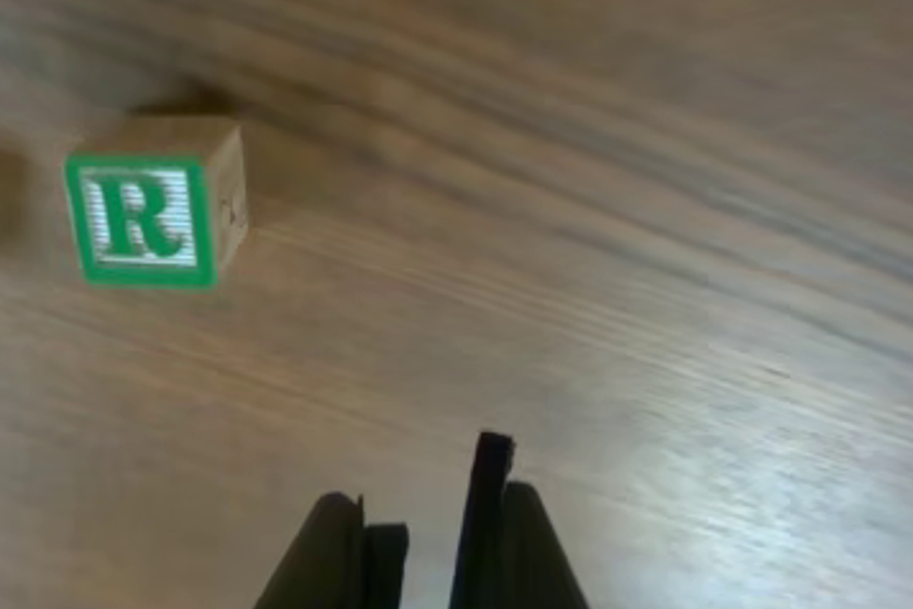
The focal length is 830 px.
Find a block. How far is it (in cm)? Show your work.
Location: (157, 177)
Endpoints: (70, 200), (246, 200)
Size in pixels = 246 − 70 = 176 px
Real size ≈ 3.9 cm
Distance from the camera = focal length × real size ÷ size in pixels = 830 × 3.9 ÷ 176 = 18.4 cm
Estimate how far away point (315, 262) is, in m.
0.21
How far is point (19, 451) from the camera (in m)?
0.24
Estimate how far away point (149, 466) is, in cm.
24.2
